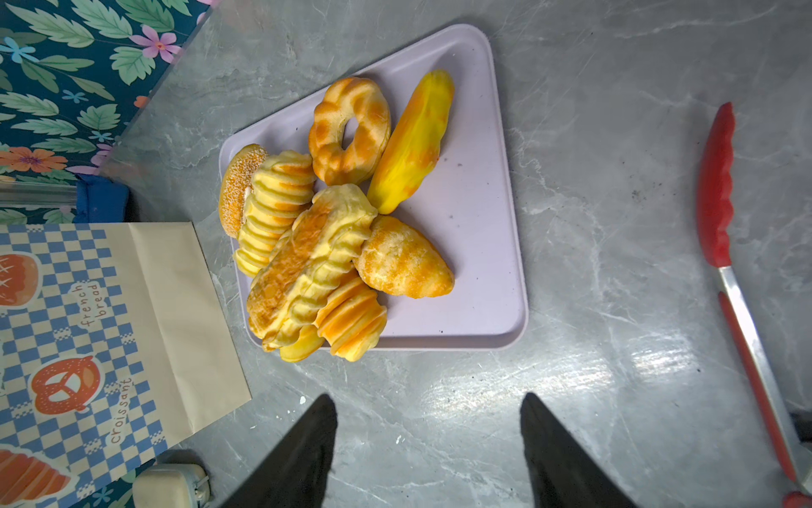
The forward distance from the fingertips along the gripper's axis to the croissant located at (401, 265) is 15.7 centimeters.
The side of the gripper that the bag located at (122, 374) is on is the left.
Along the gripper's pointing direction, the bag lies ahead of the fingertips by 15.8 centimeters.
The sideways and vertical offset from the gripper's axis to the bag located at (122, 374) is 32.5 centimeters to the left and 16.8 centimeters down.
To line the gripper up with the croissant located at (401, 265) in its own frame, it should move 1.7 centimeters to the left and 4.1 centimeters down.
